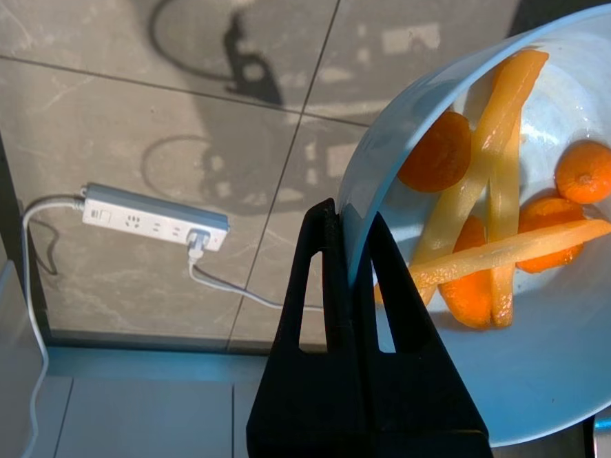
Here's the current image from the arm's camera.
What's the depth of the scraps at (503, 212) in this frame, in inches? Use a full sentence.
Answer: Along the camera's viewing axis, the scraps at (503, 212) is 5.5 in out.
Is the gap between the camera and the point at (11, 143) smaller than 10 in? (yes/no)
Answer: no
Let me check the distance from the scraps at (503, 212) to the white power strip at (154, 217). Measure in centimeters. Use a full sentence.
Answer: The direct distance between the scraps at (503, 212) and the white power strip at (154, 217) works out to 60.6 cm.
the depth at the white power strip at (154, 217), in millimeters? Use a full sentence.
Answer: Measured from the camera, the white power strip at (154, 217) is 671 mm away.
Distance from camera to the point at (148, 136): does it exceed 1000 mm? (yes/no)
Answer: no
